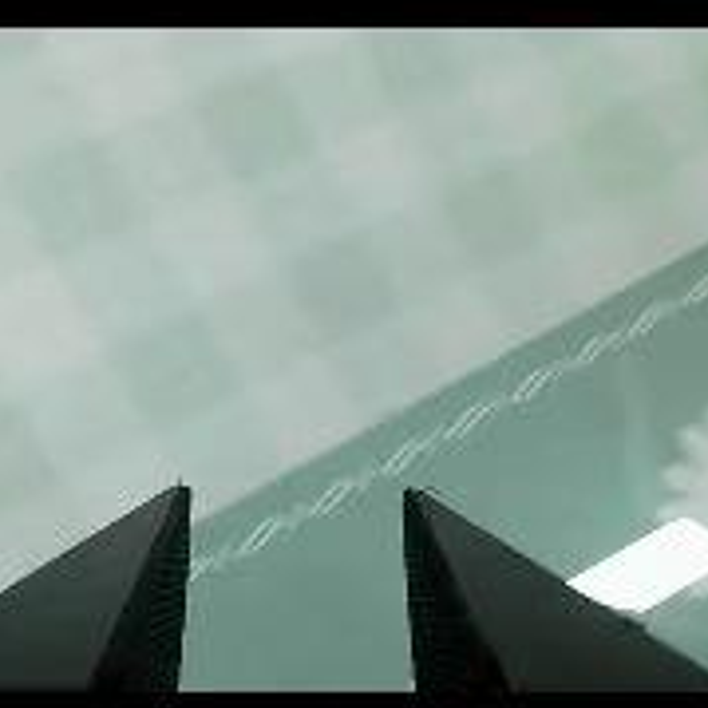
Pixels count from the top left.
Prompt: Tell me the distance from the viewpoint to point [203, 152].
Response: 37.0 cm

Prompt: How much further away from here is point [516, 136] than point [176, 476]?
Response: 5.8 cm

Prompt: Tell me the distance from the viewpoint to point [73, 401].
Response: 35.1 cm

